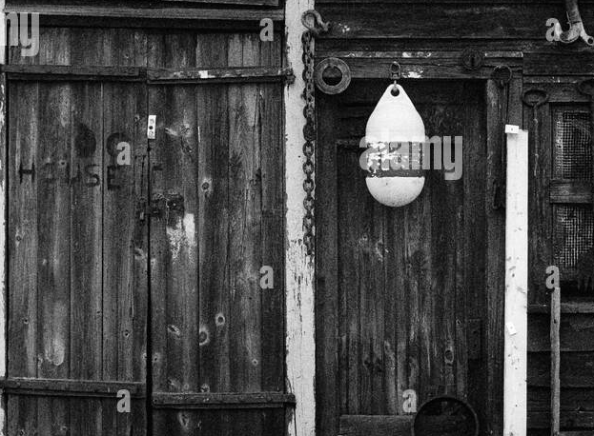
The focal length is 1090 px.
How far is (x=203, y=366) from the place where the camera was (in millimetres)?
6355

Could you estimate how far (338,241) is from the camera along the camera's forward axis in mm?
6317

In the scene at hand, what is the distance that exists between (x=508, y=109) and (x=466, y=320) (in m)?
1.24

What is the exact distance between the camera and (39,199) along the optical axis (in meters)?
6.40

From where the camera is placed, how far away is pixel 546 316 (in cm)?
621

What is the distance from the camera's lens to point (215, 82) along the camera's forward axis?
631 cm

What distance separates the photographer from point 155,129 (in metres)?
6.34

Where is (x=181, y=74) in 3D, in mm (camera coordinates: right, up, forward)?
(-652, 818, 6308)

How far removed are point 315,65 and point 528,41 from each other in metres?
1.24

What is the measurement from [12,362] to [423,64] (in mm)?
2893

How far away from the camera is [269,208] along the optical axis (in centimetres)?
629

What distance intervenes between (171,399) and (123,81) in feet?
6.02

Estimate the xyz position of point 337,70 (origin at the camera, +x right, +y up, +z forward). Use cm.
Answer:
(23, 83, 616)

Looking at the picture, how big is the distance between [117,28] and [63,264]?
1.39 meters

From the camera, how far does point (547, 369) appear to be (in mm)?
6215

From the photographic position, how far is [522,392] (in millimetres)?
6094

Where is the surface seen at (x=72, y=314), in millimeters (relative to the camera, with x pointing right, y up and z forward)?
(-1269, -551, 6408)

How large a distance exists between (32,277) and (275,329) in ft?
4.62
